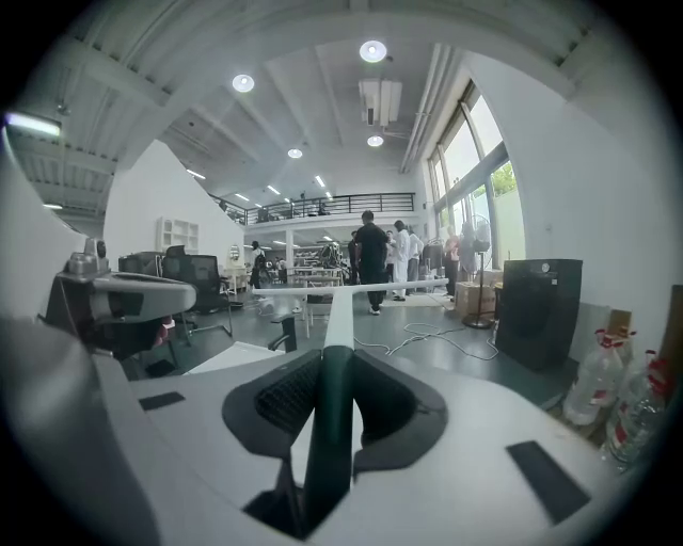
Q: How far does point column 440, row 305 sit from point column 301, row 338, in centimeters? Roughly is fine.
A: about 249 cm
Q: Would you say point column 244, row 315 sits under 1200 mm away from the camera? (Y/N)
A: N
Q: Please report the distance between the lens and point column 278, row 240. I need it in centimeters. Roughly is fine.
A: about 659 cm
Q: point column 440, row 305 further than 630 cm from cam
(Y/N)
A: N
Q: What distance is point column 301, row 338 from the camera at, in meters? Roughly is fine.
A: about 1.71 m
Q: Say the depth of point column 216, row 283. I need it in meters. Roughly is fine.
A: about 1.74 m
